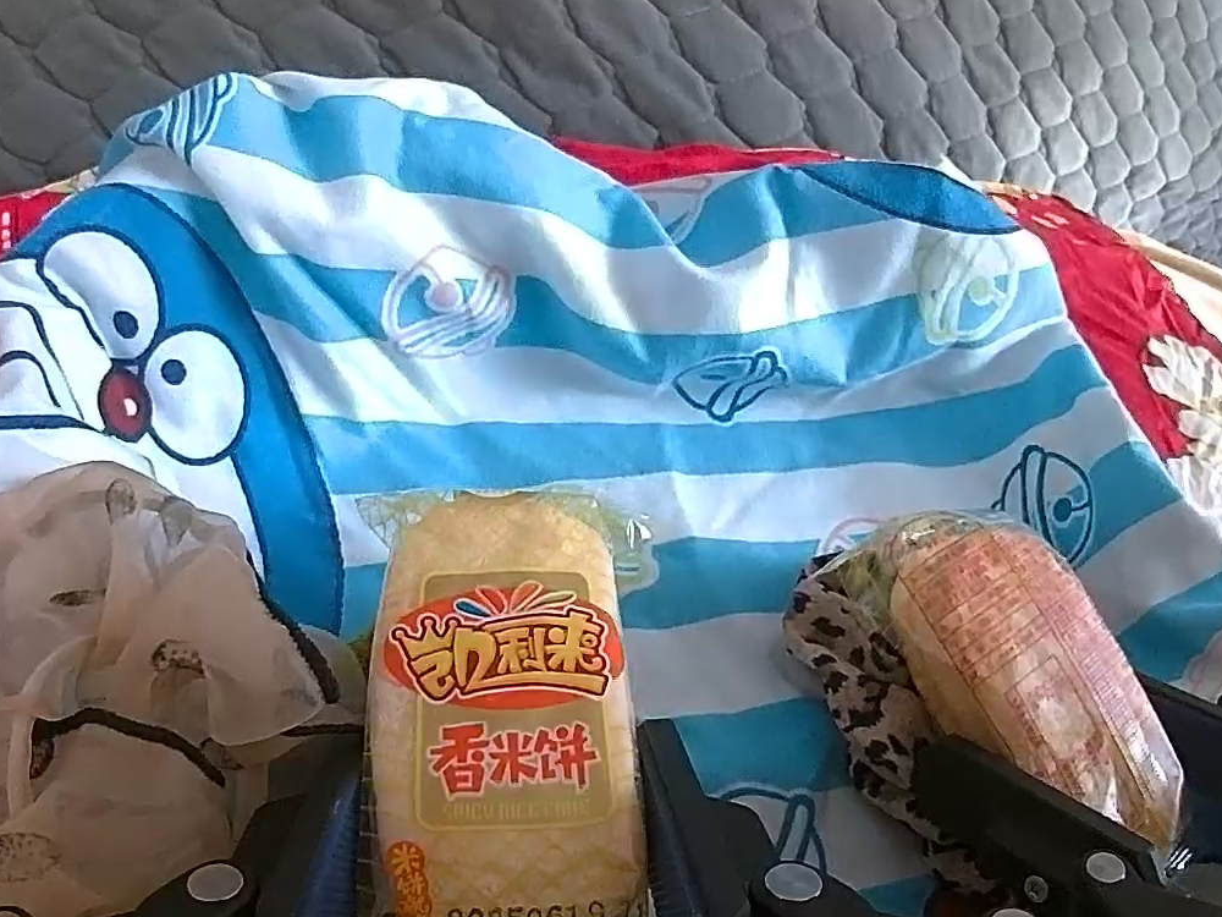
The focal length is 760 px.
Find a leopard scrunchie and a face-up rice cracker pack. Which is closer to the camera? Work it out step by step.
Leopard scrunchie: at (843, 684), depth ≈ 14.0 cm
Face-up rice cracker pack: at (507, 720), depth ≈ 10.6 cm
Comparison: 10.6 < 14.0
Closer to the camera: face-up rice cracker pack
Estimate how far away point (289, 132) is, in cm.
15.1
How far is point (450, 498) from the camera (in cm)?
12.6
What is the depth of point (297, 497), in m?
0.187
